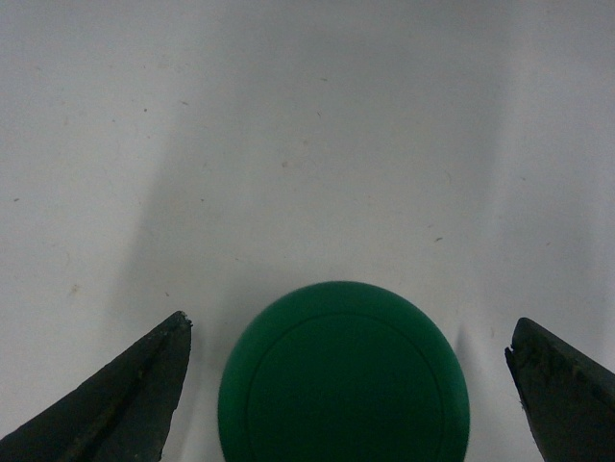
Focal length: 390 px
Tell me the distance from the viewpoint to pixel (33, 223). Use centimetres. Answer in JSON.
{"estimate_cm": 13.9}

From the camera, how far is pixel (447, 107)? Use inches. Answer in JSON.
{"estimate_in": 6.2}

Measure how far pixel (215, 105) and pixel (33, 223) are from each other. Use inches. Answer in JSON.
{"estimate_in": 3.1}

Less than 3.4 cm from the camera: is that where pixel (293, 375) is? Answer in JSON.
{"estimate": false}

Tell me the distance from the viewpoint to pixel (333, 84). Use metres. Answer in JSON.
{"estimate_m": 0.156}

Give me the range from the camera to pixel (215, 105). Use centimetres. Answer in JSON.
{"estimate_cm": 15.2}

